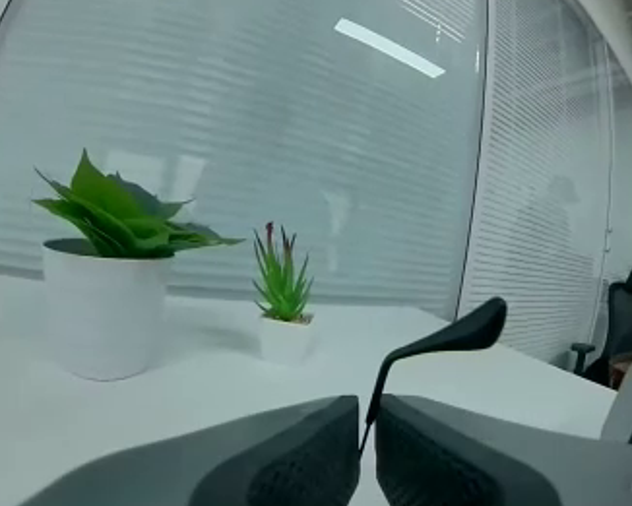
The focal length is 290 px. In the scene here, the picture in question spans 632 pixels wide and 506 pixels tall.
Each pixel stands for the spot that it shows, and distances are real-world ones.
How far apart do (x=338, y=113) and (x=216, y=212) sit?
0.952ft

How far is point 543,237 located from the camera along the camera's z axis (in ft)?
2.612

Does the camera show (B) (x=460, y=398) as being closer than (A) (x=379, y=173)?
Yes

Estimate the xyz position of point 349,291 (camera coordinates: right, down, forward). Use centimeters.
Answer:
(6.7, 7.8, 58.4)

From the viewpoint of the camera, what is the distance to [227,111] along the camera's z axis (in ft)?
1.549

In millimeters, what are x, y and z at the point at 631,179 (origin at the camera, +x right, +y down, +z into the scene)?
(1874, -463, 1125)

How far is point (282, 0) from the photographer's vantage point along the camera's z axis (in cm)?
46.7

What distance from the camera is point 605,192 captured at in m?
0.984

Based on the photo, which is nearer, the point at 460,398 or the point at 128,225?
the point at 128,225

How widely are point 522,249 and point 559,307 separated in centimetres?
40.0

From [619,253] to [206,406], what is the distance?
197.9 cm

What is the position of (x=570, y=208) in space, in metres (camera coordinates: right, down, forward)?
(0.965, -0.176, 0.856)

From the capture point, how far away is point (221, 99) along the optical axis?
467 millimetres

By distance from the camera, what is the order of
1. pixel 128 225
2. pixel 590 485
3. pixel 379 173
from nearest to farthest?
pixel 590 485 < pixel 128 225 < pixel 379 173

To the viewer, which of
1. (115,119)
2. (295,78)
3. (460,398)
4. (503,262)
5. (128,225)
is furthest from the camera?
(503,262)

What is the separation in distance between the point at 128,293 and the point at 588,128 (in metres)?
1.582

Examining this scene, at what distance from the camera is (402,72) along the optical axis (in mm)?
564

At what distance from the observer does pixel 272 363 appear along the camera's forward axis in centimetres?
28.7

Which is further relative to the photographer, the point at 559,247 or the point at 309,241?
the point at 559,247

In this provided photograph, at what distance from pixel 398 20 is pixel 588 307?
1.425m

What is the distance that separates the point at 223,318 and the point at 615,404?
41.2 cm

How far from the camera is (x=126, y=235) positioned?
0.620 feet

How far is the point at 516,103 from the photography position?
69.5 centimetres
